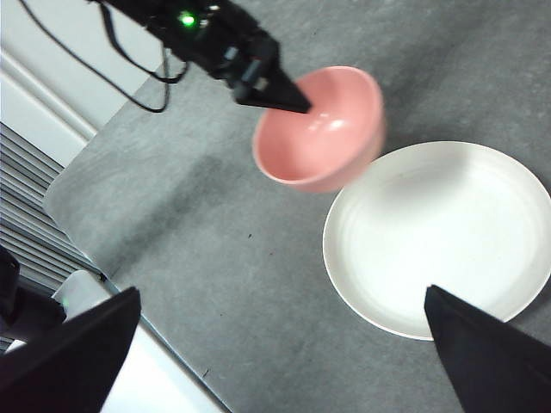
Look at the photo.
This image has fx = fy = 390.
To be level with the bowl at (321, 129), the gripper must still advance 305 mm.
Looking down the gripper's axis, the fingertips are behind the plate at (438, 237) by 225 mm.
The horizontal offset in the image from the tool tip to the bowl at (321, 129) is 41 mm to the right.
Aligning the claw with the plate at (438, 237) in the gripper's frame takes 146 mm to the right and 89 mm down.
